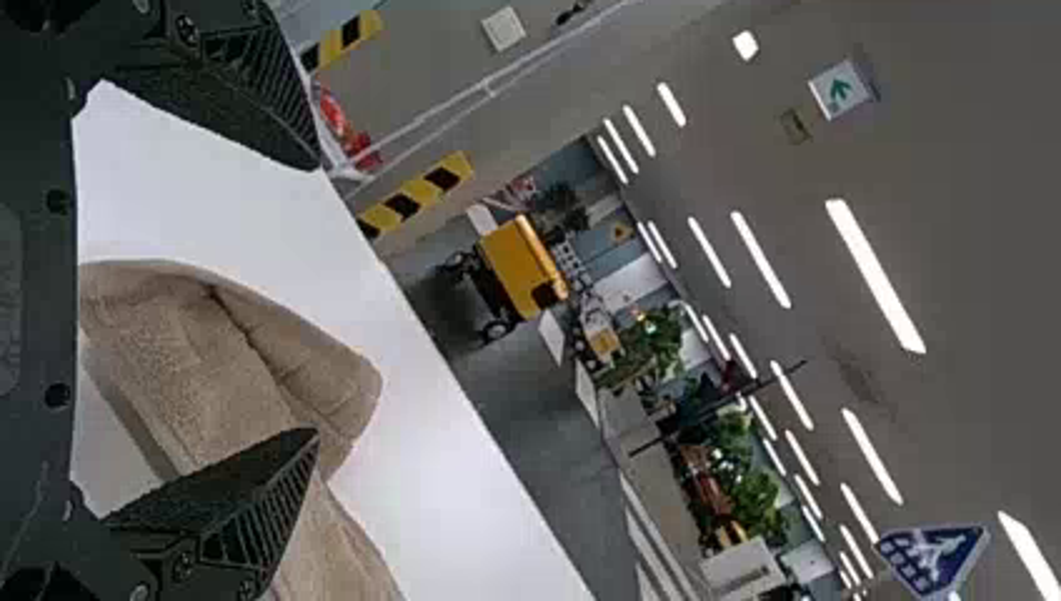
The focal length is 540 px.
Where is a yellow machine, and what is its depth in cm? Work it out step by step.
Pixel: (509, 266)
Edges: (483, 237), (530, 319)
Size in pixels = √((530 − 483)² + (319 − 237)²) = 95 px
Actual size ≈ 72.0 cm
Distance = focal length × actual size ÷ size in pixels = 540 × 72.0 ÷ 95 = 409.3 cm
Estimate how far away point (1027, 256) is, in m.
2.419
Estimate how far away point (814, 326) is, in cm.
579.6
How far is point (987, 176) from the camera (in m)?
2.374
